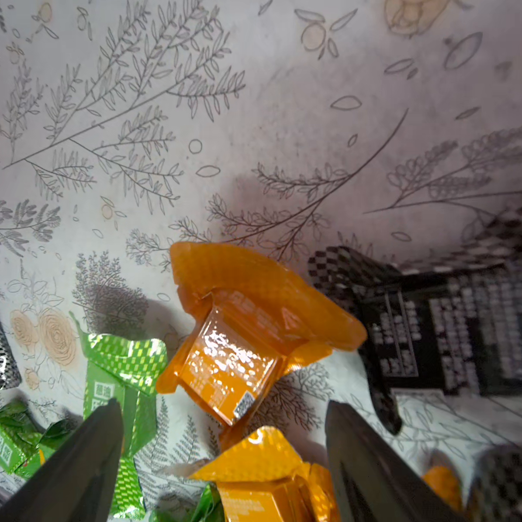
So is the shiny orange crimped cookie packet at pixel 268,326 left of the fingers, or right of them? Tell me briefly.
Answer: right
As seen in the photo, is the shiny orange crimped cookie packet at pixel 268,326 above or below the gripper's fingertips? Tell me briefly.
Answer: In the photo, the shiny orange crimped cookie packet at pixel 268,326 is above the gripper's fingertips.
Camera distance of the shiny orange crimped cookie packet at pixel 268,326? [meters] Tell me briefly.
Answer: The camera is 0.115m from the shiny orange crimped cookie packet at pixel 268,326.
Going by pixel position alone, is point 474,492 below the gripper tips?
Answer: Yes.
